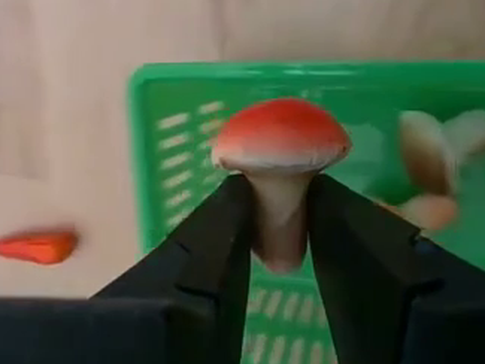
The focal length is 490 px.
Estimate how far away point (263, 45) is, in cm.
19.0
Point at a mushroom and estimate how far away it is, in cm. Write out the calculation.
Position in the image: (436, 143)
Edge pixels: (449, 121), (449, 194)
Span in pixels = 194 - 121 = 73 px
Real span ≈ 2.4 cm
Distance from the camera = focal length * real span / span in pixels = 490 * 2.4 / 73 = 16.1 cm
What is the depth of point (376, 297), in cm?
6.7
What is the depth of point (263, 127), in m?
0.092
